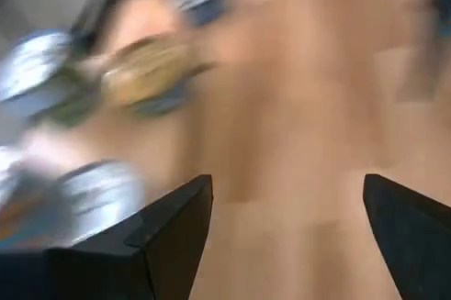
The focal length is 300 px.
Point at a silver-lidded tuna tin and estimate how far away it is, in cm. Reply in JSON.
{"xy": [39, 85], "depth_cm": 28.1}
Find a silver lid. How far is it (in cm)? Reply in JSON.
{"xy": [35, 60], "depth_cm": 29.4}
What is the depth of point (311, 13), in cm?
38.7
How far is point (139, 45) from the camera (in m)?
0.320
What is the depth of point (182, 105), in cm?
30.4
